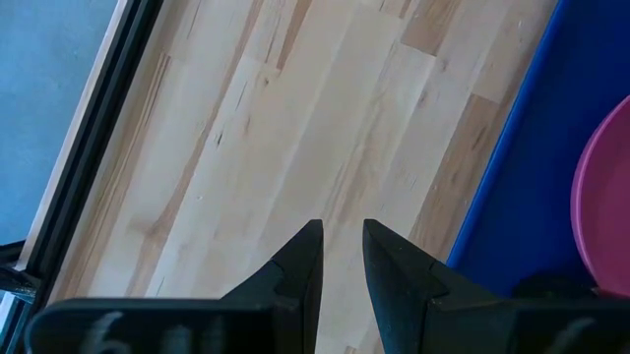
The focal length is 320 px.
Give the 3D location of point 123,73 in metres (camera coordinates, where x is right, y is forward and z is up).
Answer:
(-0.197, 0.320, 0.109)

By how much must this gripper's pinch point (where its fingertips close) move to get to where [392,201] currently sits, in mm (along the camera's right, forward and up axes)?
(64, 208, -2)

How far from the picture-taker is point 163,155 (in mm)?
329

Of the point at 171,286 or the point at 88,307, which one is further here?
the point at 171,286

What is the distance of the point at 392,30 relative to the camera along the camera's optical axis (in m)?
0.314

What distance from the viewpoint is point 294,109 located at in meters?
0.321

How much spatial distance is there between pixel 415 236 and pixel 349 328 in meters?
0.116

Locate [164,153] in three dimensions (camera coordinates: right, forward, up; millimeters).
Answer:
(-158, 329, 27)

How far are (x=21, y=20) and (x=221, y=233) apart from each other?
5.211 feet

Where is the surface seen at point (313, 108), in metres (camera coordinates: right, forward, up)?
(-0.004, 0.320, 0.072)

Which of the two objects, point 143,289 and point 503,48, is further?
point 143,289

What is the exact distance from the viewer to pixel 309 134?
0.320 metres

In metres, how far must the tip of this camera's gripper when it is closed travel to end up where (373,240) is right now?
0.021

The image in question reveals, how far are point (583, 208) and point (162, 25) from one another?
0.436 meters

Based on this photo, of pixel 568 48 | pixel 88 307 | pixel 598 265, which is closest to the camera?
pixel 88 307

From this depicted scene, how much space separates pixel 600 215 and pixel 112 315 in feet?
1.239

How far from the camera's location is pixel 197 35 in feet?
1.064

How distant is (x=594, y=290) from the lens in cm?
28.8

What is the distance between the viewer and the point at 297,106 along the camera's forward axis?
32.0cm

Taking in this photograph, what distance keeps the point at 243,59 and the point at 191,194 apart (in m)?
0.148

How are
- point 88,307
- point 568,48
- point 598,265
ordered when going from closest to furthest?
point 88,307 < point 598,265 < point 568,48

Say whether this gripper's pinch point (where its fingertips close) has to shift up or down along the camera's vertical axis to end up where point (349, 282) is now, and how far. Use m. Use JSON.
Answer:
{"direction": "down", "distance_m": 0.085}

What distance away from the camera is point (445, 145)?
1.028 feet

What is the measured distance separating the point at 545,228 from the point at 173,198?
0.371 meters

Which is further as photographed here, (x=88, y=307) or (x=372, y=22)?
(x=372, y=22)

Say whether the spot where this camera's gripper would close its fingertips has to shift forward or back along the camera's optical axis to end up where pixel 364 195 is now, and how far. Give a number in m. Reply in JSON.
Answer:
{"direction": "forward", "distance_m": 0.209}

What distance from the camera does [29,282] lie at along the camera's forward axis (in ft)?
1.034
